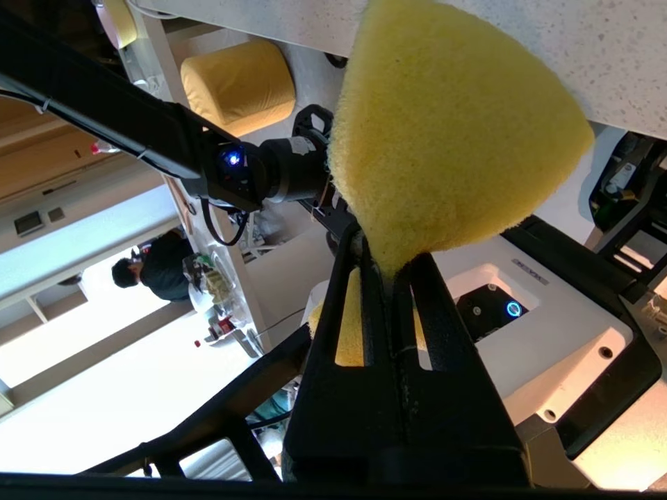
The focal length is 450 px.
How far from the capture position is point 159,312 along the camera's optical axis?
402.4cm

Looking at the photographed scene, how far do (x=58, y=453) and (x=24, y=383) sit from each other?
0.688 meters

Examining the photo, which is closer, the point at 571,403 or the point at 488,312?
the point at 571,403

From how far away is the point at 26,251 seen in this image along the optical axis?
3.043 metres

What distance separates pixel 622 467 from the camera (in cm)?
40.3

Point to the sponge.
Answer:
(447, 132)

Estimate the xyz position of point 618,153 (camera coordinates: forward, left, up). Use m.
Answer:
(0.921, -0.590, 0.201)

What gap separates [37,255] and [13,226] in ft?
0.863

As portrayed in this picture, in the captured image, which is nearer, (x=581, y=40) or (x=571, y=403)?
(x=581, y=40)

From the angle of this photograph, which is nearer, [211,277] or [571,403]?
[571,403]

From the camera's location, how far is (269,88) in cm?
225.2

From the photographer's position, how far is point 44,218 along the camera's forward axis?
3.149 m

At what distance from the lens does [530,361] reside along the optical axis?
12.99 inches

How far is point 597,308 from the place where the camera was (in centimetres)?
40.3

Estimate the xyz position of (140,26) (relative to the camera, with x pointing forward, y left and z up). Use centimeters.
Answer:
(111.6, 48.1, 55.5)

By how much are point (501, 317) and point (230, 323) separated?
151.0cm

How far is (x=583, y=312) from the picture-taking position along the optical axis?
39.5 centimetres

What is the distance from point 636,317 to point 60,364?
4226 millimetres
